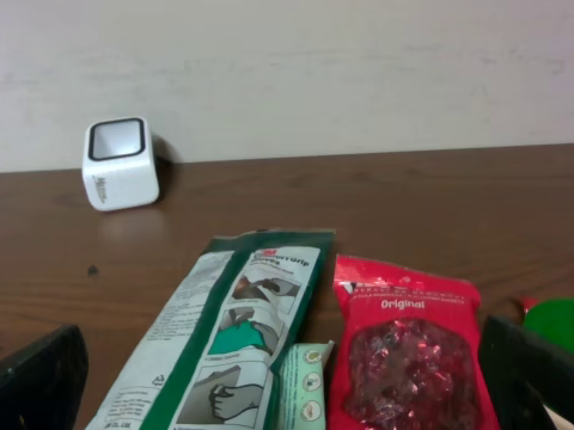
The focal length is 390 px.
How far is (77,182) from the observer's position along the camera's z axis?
585 millimetres

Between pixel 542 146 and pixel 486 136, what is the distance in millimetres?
92

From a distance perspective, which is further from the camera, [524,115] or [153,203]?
[524,115]

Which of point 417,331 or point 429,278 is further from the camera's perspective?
point 429,278

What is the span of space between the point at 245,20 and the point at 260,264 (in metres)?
0.351

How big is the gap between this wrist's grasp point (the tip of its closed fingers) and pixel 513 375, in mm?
51

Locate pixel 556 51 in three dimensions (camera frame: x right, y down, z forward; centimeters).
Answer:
(36.5, -22.1, 53.0)

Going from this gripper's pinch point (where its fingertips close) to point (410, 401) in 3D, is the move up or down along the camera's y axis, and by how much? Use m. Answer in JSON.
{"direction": "down", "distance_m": 0.075}

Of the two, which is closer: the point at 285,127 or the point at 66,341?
the point at 66,341

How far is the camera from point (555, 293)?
33.7 cm

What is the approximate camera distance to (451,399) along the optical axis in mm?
226

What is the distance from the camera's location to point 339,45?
0.526 metres

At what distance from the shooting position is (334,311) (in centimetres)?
33.1

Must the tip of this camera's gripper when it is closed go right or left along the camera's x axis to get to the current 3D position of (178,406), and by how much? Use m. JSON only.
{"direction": "left", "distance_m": 0.061}

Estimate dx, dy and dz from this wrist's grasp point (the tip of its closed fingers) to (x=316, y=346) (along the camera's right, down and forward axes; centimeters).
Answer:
(2.3, 5.6, 17.0)

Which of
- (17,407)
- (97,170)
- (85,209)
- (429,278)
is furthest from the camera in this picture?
(85,209)

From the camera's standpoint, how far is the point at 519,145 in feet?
1.978

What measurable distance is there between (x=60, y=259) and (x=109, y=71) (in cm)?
28.7

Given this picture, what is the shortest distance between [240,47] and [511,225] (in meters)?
0.404

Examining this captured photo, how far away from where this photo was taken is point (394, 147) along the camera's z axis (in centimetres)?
60.5

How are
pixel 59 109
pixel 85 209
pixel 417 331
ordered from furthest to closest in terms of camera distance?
pixel 59 109 > pixel 85 209 > pixel 417 331

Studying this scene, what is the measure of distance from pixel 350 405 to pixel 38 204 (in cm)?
50.3

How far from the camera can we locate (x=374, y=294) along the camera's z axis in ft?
0.957

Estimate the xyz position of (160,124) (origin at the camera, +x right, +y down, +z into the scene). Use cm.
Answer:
(-19.4, -13.8, 58.8)

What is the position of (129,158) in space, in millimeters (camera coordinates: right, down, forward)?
(-197, -71, 480)

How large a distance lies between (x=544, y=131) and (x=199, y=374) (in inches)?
23.91

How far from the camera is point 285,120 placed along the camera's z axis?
0.582 meters
